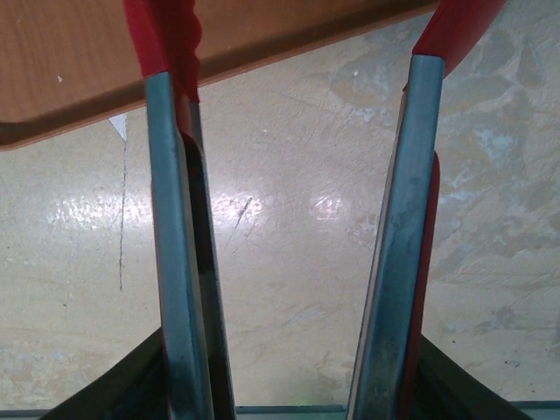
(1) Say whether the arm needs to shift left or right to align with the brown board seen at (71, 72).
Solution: Left.
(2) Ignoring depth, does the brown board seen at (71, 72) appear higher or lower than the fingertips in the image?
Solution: Higher.
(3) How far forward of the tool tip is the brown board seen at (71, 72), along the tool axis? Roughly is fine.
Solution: 9 centimetres.
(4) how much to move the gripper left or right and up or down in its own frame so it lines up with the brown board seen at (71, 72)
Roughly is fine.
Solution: Left by 10 centimetres, then up by 6 centimetres.
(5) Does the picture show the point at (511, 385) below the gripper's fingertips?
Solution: Yes.
